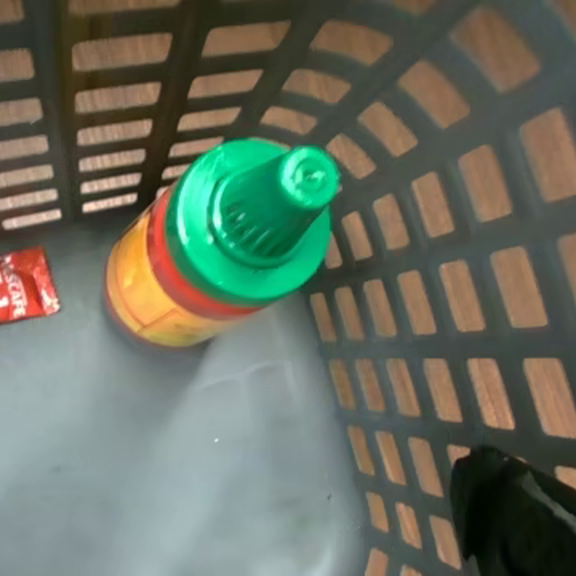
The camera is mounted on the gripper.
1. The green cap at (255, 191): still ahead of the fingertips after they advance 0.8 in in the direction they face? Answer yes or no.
yes
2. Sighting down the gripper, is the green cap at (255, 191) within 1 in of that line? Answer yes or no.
no
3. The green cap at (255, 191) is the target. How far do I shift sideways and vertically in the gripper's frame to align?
right: 0.3 in and up: 1.7 in
